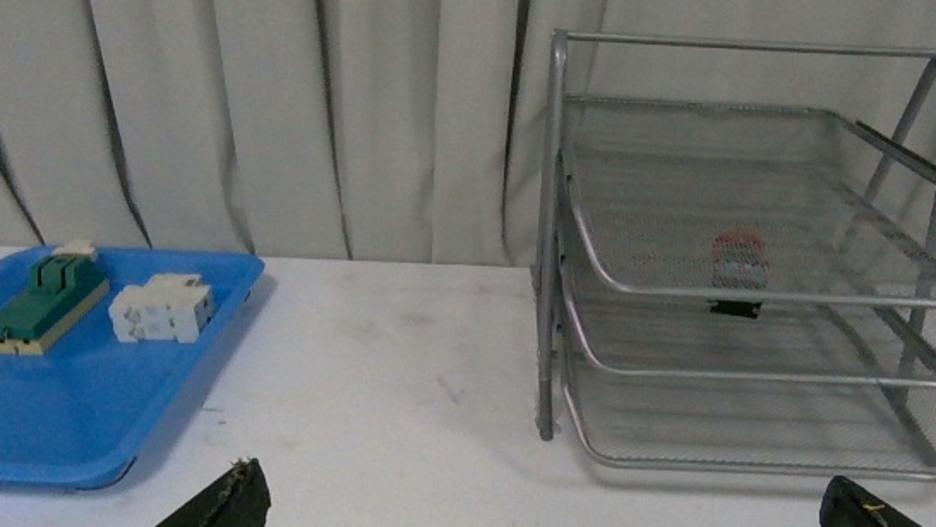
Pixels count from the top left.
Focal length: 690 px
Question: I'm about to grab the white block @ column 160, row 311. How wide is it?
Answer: 8.6 cm

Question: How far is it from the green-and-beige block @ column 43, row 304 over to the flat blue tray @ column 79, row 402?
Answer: 12.4 cm

